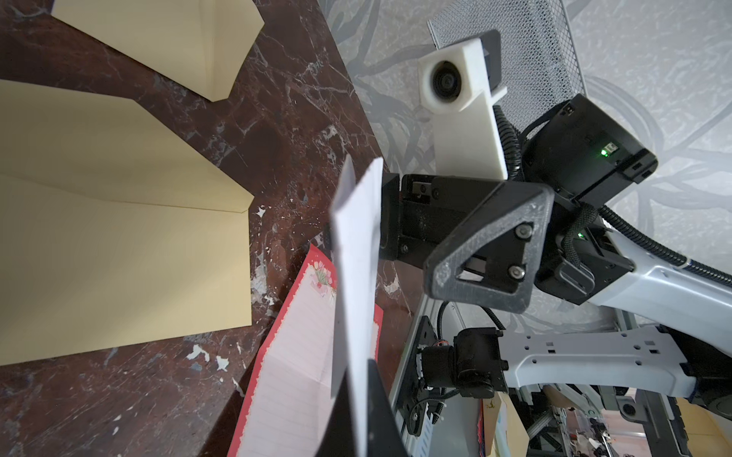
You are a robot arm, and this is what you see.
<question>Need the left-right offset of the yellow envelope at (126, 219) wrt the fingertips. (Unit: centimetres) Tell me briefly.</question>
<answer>Probably 17.4 cm to the left.</answer>
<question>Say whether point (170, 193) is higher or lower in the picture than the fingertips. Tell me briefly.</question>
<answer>Point (170, 193) is higher in the picture.</answer>
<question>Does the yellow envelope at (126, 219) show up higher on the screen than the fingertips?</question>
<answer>Yes.</answer>
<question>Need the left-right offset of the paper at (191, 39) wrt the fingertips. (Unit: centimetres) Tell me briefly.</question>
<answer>Probably 18.3 cm to the left.</answer>
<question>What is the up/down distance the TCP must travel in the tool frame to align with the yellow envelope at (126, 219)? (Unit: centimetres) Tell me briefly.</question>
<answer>0.8 cm up relative to the gripper axis.</answer>
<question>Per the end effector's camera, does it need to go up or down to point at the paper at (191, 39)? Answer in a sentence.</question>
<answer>Camera frame says up.</answer>
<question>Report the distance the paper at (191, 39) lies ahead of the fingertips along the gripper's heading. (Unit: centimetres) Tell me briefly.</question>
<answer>26.6 cm more.</answer>
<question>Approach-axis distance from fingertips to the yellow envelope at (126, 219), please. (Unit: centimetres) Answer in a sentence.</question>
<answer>The yellow envelope at (126, 219) is 10.7 cm ahead.</answer>
